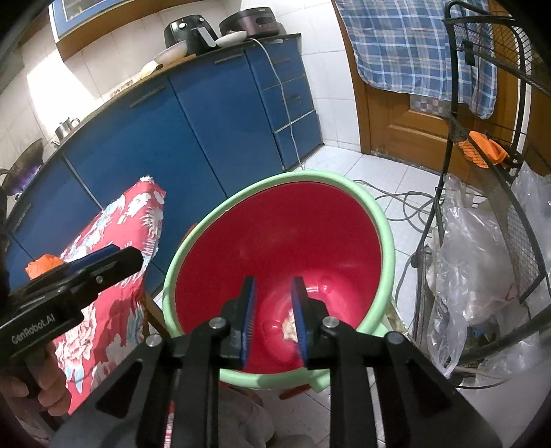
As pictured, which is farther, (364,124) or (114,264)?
(364,124)

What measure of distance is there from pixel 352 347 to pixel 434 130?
45.13 inches

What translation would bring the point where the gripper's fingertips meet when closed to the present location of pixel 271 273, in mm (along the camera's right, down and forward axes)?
(-6, 43, 243)

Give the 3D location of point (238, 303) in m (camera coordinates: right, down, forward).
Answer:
(-0.017, 0.035, 0.094)

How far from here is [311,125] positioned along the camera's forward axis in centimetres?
119.8

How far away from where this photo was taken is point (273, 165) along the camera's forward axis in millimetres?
1122

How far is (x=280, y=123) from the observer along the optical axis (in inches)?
40.75

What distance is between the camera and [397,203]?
0.856 m

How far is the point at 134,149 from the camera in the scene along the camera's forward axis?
0.601 meters

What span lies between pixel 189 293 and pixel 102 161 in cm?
65.0

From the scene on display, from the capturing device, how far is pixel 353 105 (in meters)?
0.989

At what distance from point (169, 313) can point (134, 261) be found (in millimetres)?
93

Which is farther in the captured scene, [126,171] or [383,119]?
[383,119]

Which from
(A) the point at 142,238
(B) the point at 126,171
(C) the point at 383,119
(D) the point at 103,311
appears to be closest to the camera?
(D) the point at 103,311

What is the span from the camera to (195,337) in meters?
0.068

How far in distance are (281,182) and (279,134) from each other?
2.942ft

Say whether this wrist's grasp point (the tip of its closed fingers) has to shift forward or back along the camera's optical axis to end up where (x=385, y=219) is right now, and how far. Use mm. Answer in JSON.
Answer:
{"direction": "forward", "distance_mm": 44}

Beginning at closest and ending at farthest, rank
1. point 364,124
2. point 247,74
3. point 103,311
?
point 103,311 → point 247,74 → point 364,124

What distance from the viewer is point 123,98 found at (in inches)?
19.01

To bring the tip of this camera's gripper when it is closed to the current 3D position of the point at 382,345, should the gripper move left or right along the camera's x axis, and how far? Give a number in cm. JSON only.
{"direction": "right", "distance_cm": 4.1}

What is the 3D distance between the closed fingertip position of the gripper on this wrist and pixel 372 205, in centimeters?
12.2

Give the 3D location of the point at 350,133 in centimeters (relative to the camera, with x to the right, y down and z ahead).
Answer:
(46.6, -58.3, 114.7)

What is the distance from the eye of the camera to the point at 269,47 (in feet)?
2.512

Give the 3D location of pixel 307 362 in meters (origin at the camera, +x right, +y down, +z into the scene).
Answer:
(0.012, 0.049, 0.066)

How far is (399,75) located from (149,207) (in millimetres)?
1086

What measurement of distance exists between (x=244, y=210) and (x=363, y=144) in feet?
3.656

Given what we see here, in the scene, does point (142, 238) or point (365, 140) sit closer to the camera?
point (142, 238)
